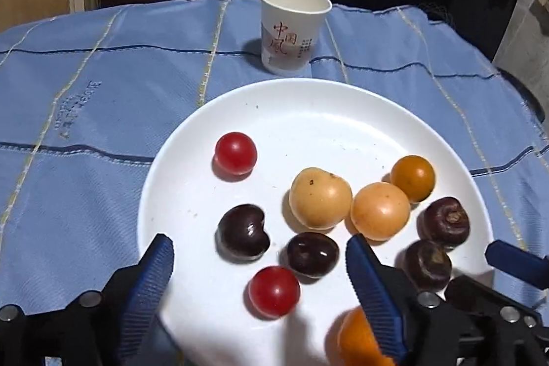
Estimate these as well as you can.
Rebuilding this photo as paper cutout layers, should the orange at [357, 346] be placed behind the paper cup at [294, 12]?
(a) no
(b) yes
a
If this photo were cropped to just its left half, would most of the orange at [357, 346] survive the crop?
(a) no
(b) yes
a
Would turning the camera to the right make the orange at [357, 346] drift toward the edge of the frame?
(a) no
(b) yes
a
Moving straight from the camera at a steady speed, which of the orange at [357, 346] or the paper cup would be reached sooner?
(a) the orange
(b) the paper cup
a
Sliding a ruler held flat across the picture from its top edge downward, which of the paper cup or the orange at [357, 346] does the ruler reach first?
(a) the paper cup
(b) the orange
a
